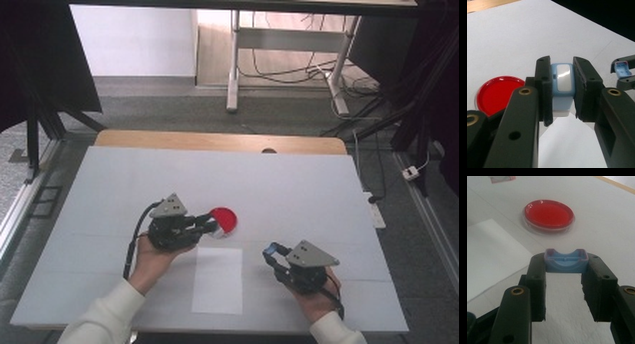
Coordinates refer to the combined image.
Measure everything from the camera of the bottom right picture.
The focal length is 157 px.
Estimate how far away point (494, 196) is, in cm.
28.0
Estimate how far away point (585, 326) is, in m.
0.140
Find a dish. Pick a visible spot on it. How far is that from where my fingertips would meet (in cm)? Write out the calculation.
Where the fingertips would meet: at (562, 266), depth: about 11.2 cm
Dish: at (549, 214), depth: about 23.7 cm
Forward = object depth - fingertip depth = 23.7 - 11.2 = 12.5 cm
Right of the fingertips: about -1.0 cm
Down from the fingertips: about -7.1 cm
Total distance = sqrt(forward^2 + right^2 + down^2) = sqrt(12.5^2 + (-1.0)^2 + (-7.1)^2) = 14.4 cm
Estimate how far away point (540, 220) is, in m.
0.224
